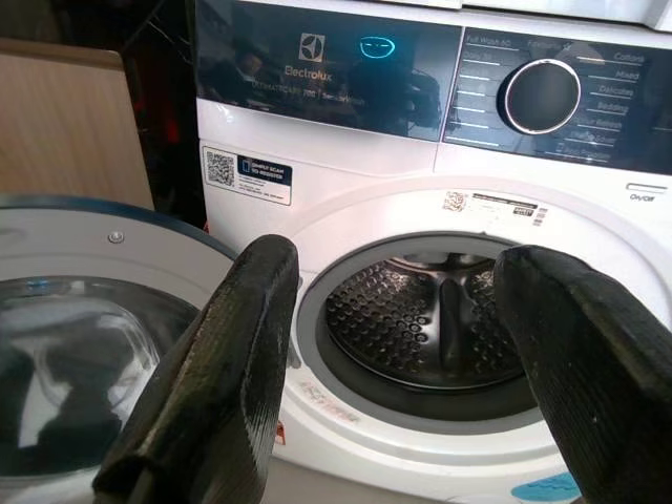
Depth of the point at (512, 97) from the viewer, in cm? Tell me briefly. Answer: The point at (512, 97) appears at a camera distance of 31.6 centimetres.
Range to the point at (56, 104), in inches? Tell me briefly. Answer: Relative to the camera, the point at (56, 104) sits at a depth of 21.7 inches.
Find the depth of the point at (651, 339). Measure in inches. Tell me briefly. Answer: Seen from the camera, the point at (651, 339) lies at a depth of 2.4 inches.
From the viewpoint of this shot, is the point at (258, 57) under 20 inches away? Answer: Yes.
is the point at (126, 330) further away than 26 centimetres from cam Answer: Yes.
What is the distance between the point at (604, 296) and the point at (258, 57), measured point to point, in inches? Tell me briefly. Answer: The point at (258, 57) lies at a distance from the point at (604, 296) of about 13.1 inches.
